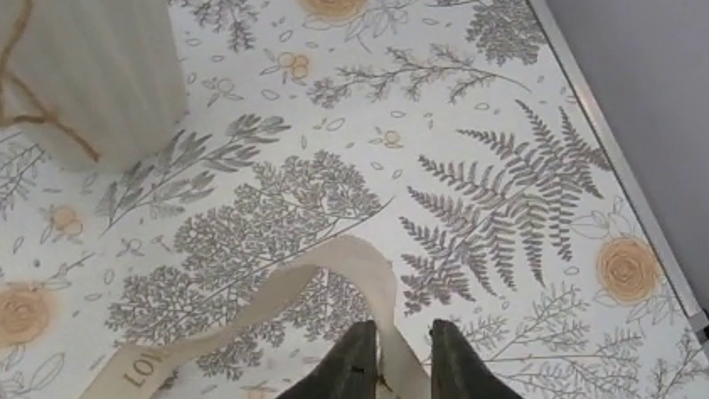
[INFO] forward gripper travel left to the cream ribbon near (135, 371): 8.1 centimetres
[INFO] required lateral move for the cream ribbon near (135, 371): left
